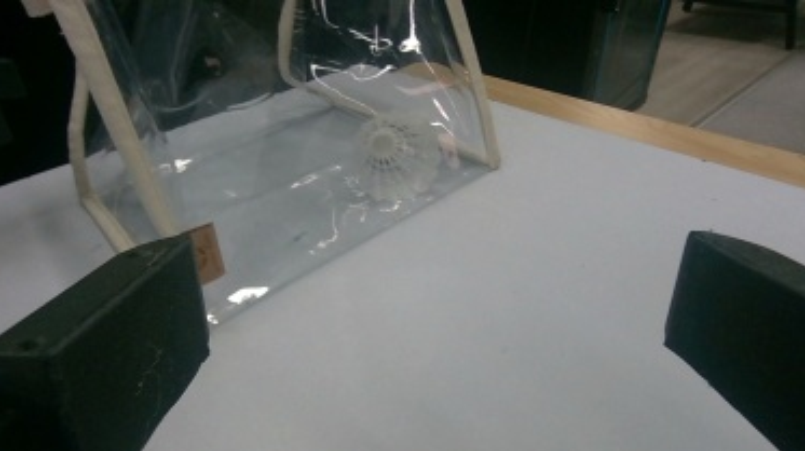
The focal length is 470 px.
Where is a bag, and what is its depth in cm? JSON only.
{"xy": [294, 124], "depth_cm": 44.7}
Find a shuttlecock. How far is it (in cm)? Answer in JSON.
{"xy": [398, 156], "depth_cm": 38.0}
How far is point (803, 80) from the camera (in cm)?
218.1
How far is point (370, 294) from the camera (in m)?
0.266
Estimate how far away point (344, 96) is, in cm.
43.6
